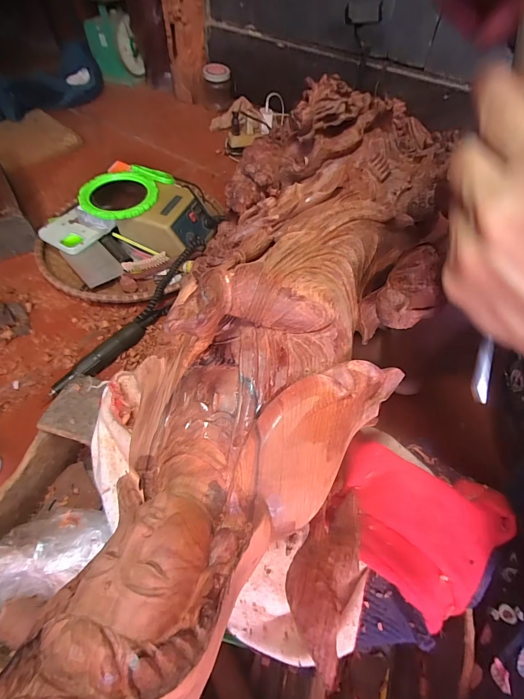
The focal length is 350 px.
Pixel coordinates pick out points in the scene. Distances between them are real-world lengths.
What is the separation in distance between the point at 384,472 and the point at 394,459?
1.1 cm

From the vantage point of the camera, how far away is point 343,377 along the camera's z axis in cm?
20.4

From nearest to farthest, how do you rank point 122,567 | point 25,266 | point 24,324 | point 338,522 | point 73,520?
point 122,567 → point 338,522 → point 73,520 → point 24,324 → point 25,266

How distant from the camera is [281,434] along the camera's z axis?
0.19 metres

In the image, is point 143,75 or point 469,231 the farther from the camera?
point 143,75

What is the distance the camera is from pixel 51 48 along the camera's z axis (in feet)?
3.61

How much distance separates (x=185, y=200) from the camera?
0.61 metres

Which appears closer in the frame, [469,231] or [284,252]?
[469,231]

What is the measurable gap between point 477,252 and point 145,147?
36.31 inches

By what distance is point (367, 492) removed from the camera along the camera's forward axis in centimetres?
24.5

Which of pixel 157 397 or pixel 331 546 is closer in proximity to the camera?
pixel 331 546

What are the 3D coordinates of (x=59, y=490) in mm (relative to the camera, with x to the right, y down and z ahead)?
(-203, 141, 350)

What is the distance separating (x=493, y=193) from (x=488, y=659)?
1.010 feet

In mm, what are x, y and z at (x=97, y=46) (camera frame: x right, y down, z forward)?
(-450, -828, 955)

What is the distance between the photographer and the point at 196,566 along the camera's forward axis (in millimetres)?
149

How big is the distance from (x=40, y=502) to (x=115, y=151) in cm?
80.5

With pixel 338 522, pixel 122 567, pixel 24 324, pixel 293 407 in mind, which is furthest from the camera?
pixel 24 324

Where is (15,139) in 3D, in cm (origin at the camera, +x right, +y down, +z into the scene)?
(-56.6, -48.2, 80.3)

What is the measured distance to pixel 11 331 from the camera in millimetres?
525

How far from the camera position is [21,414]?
46.1 cm

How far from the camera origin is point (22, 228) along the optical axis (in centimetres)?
59.7

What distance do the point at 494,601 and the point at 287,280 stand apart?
0.30 metres

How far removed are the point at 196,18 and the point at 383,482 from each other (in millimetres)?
1070
